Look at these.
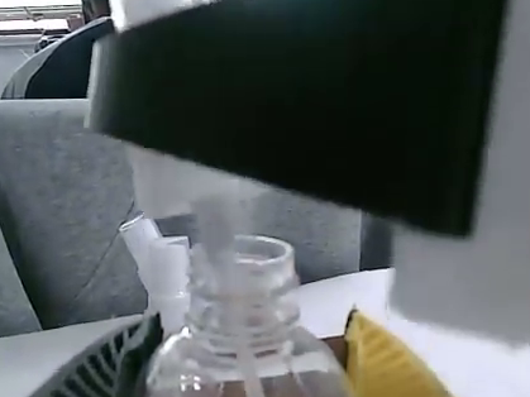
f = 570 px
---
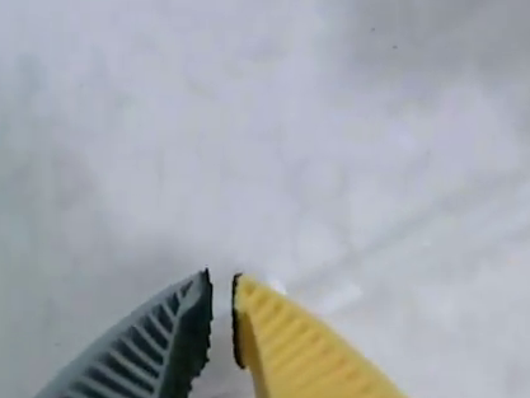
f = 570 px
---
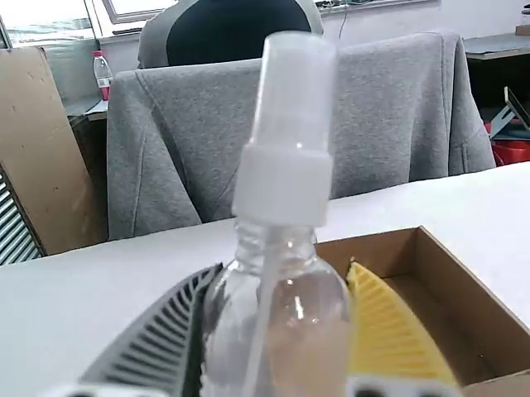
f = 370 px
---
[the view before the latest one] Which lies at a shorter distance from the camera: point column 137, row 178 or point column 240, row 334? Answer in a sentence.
For point column 137, row 178 versus point column 240, row 334, closer to the camera is point column 240, row 334.
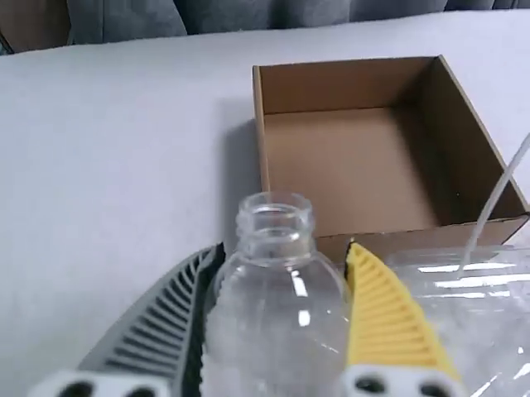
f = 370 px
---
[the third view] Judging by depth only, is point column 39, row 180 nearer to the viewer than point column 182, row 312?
no
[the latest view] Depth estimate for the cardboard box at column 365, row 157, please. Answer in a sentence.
The image puts the cardboard box at column 365, row 157 at a depth of 319 mm.
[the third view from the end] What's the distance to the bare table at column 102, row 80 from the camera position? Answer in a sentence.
The bare table at column 102, row 80 lies at roughly 172 mm from the camera.
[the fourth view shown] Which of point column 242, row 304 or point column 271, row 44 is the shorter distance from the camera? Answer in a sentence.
From the camera's viewpoint, the closer of point column 242, row 304 and point column 271, row 44 is point column 242, row 304.
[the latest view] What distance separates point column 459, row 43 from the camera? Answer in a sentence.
Looking through the camera, point column 459, row 43 is about 436 mm away.
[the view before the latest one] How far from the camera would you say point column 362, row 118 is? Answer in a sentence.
The estimated depth of point column 362, row 118 from the camera is 527 mm.
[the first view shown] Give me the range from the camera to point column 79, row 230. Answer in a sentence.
The image puts point column 79, row 230 at a depth of 517 mm.
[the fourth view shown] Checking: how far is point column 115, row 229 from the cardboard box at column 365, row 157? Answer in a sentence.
The distance separating point column 115, row 229 and the cardboard box at column 365, row 157 is roughly 209 mm.
